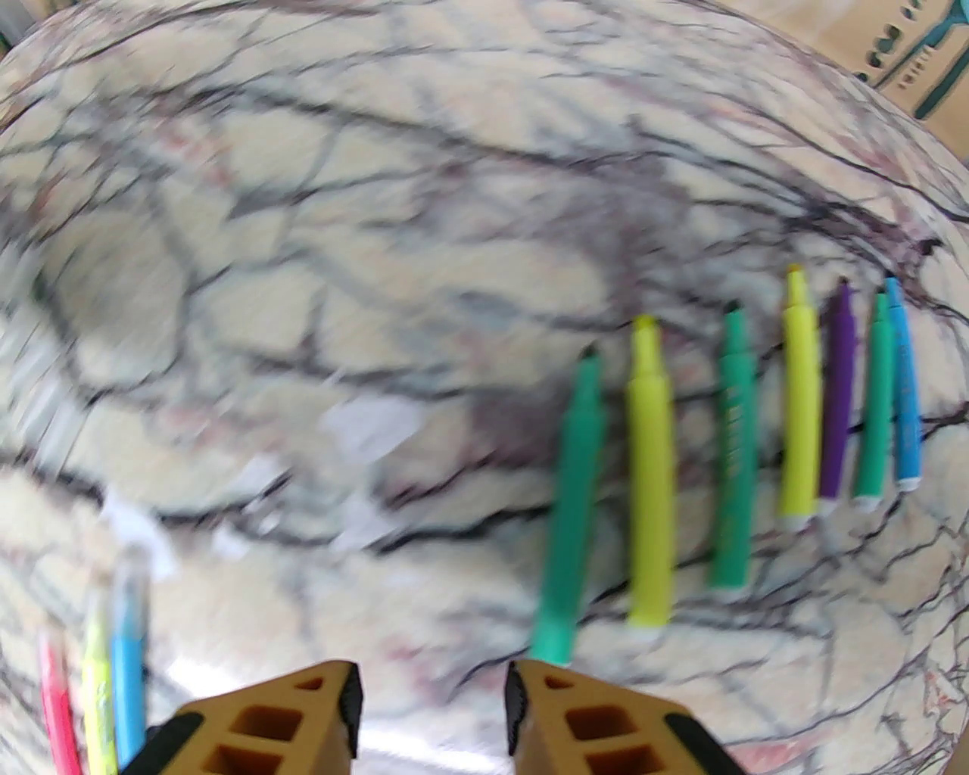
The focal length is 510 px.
Reading the photo row by row from the bottom, which of the green pen located at x=584, y=426 or the blue plastic marker pen located at x=132, y=569 would you reach first?
=> the blue plastic marker pen
Picture a shutter sliding up over the image from the bottom. Which gets covered first: the blue plastic marker pen located at x=132, y=569 or the yellow pen located at x=651, y=402?
=> the blue plastic marker pen
When laying out callouts, which side of the yellow pen located at x=651, y=402, left or right, is nearer the gripper?
=> left
If this image were projected onto a thin screen and watched from in front of the screen, would the green pen located at x=584, y=426 appear to the right or left of the blue plastic marker pen located at x=132, y=569?
=> right
Sliding the green pen located at x=584, y=426 toward the blue plastic marker pen located at x=132, y=569? Push it right or left, as the camera sees it?
=> left
If the yellow pen located at x=651, y=402 were shoved to the right across the picture, would it head toward the edge or the middle?
=> the edge
